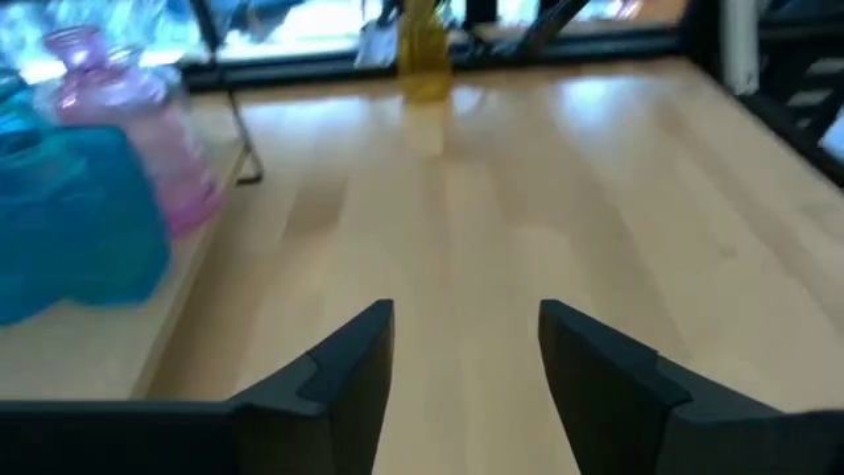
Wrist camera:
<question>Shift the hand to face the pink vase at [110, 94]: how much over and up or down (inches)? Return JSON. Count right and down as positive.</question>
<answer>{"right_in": -7.7, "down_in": -2.1}</answer>
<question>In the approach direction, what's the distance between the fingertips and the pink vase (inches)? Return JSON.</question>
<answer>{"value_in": 6.5}</answer>
